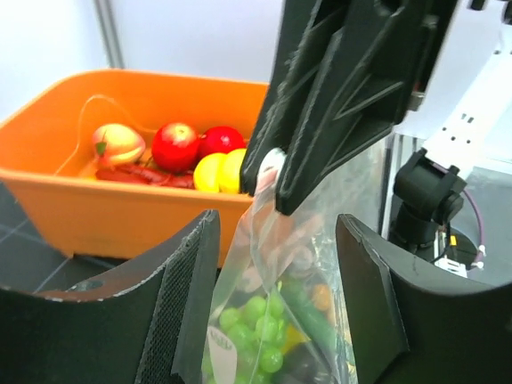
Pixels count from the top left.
how much to nudge the hand left or right for the red apple near (176,141)
0.167m left
how much do we shift the wrist sideways to center the fingers on the orange tub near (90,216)
0.218m left
How far forward, along the gripper's axis, is the orange tub from the tips of the jaws?
0.140m
how far forward must the claw go to be level with the red apple near (176,141)
0.319m
